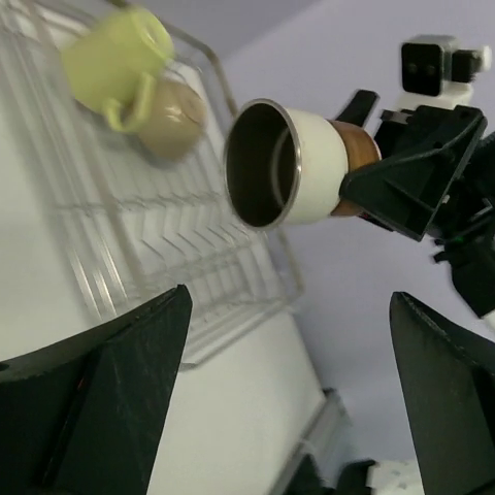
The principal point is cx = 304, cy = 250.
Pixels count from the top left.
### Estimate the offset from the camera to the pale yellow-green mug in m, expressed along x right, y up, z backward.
(-0.204, 0.199, -0.429)

